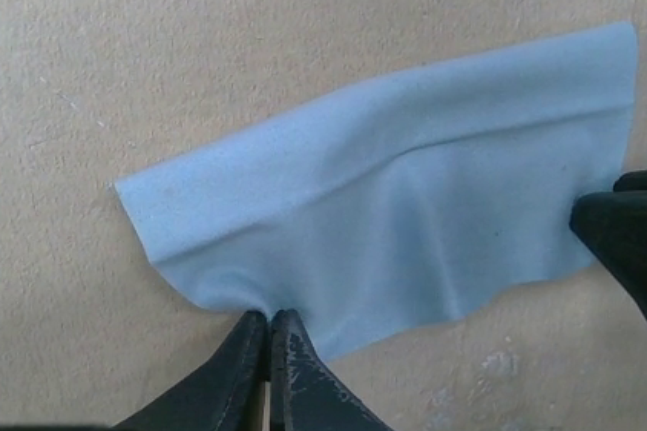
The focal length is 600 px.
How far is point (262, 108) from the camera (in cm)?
14.2
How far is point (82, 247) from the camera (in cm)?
13.9
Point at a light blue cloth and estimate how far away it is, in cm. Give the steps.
Pixel: (382, 206)
Edge pixels: (166, 277), (627, 131)
Size in the image = sqrt((627 - 166)**2 + (277 - 131)**2) = 484 px
Real size ~ 13.2 cm
Depth = focal length * real size / size in the image = 600 * 13.2 / 484 = 16.4 cm
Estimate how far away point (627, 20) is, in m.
0.160
